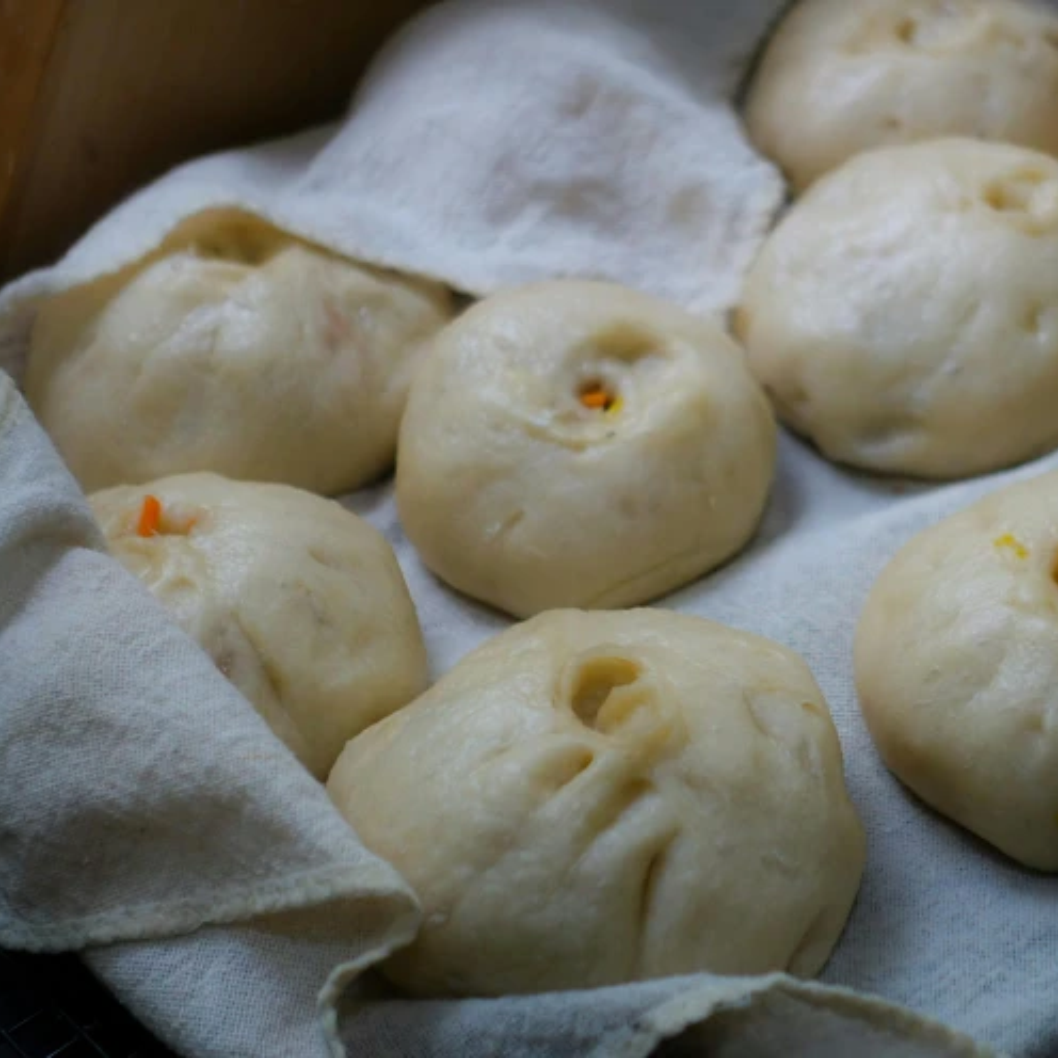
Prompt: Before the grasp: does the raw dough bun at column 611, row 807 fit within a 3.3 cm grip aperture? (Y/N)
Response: N

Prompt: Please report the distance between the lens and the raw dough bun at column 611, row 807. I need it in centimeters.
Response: 37

